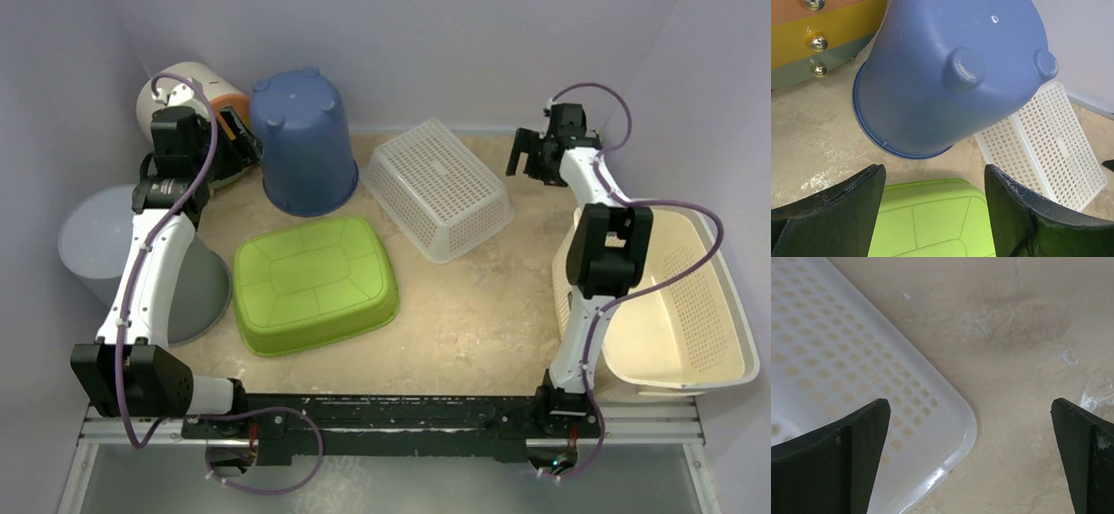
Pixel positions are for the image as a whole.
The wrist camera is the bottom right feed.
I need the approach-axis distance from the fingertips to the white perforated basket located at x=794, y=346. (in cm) 9 cm
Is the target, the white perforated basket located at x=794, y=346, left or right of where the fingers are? Left
